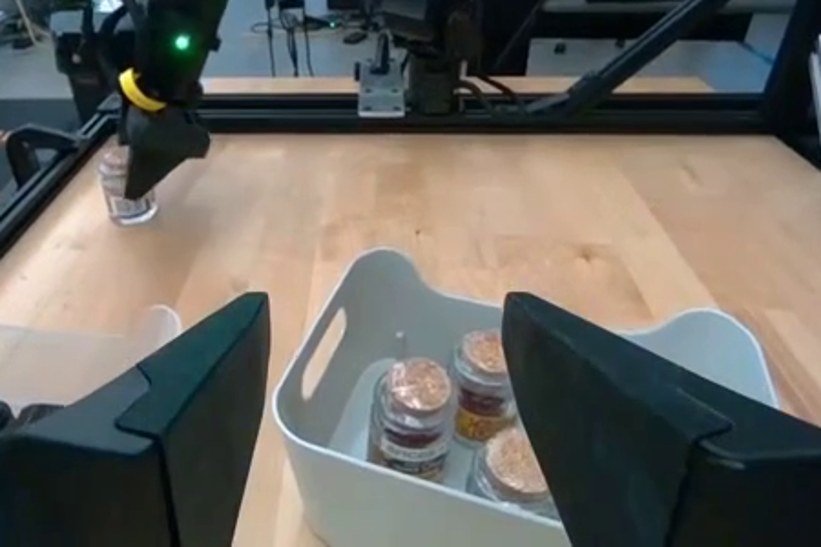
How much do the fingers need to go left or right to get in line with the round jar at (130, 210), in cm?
left: 18.4
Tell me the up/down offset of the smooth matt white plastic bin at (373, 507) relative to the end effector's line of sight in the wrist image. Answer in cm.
down: 13.0
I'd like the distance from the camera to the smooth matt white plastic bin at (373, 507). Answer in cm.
23.4
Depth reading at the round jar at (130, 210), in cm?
50.6
